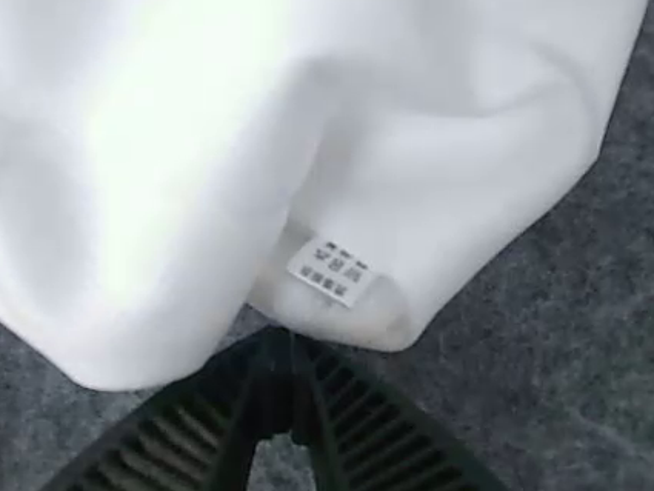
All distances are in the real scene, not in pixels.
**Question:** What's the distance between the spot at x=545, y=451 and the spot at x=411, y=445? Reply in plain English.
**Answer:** I'd say 4.5 centimeters.

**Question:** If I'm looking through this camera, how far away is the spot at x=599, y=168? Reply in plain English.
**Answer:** Roughly 13.2 centimeters from the viewpoint.

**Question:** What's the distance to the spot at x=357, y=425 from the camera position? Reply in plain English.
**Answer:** Depth: 10.1 centimeters.

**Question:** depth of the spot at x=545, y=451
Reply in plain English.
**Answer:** Roughly 13.0 centimeters from the viewpoint.

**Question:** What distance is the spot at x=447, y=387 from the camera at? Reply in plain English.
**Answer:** I'd estimate 13.4 centimeters.

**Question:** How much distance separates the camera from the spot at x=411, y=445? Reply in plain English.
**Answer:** 9.6 centimeters from the camera.

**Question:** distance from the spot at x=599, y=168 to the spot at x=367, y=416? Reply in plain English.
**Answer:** Around 6.7 centimeters, point to point.

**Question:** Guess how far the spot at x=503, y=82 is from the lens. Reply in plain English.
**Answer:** About 11.0 centimeters.

